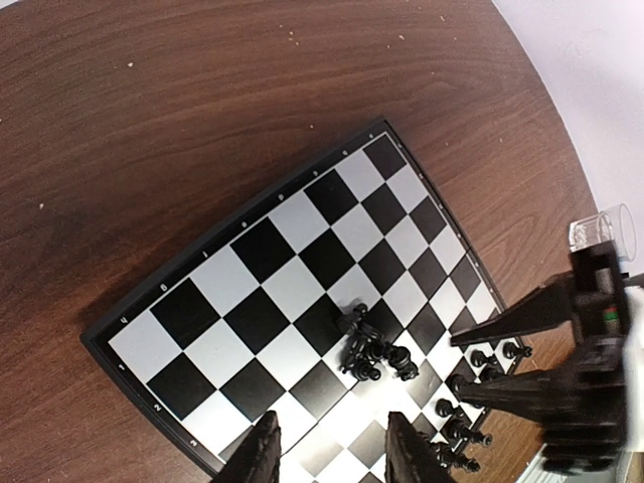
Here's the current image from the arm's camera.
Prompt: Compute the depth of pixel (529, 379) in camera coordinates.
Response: The camera is 152 mm from pixel (529, 379).

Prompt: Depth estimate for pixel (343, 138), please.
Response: I'd estimate 250 mm.

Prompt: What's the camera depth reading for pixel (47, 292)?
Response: 162 mm or so.

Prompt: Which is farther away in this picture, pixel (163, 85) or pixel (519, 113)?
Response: I'd go with pixel (519, 113).

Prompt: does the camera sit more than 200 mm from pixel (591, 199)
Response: Yes

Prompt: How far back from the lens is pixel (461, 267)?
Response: Around 283 mm.

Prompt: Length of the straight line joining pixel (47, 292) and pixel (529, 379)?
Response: Somewhere around 289 mm.

